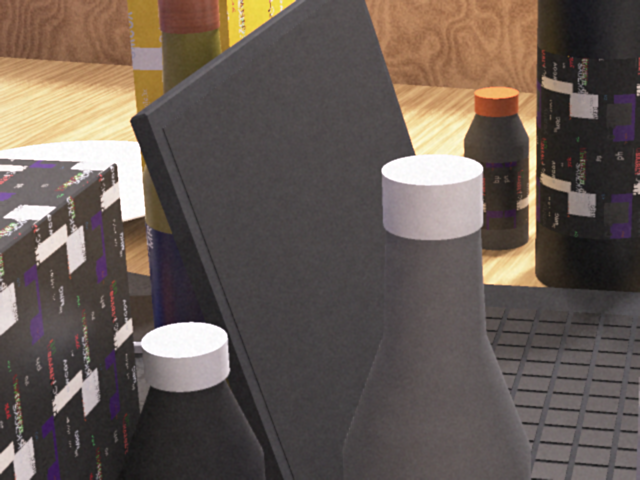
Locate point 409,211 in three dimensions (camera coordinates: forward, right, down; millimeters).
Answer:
(433, 26, -8)

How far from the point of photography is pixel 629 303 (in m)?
0.903

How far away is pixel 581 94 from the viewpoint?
0.903 metres

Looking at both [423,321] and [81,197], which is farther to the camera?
[81,197]

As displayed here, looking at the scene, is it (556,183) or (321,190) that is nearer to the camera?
(321,190)

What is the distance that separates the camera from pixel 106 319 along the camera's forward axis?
51.9 centimetres

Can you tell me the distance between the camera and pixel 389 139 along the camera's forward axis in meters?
0.880

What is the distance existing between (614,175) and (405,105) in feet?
1.688

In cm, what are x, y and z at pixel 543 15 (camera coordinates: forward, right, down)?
(91.3, 13.8, -13.8)

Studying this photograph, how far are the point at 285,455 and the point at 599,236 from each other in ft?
1.203

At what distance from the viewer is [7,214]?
471 millimetres

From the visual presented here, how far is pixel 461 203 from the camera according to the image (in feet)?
1.417

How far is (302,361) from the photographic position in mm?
672

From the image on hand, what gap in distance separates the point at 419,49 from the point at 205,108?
856mm

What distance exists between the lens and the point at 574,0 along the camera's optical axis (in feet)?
2.911

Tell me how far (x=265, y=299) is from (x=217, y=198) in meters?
0.053

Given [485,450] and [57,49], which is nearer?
[485,450]

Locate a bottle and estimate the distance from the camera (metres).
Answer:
[501,166], 1.012 metres
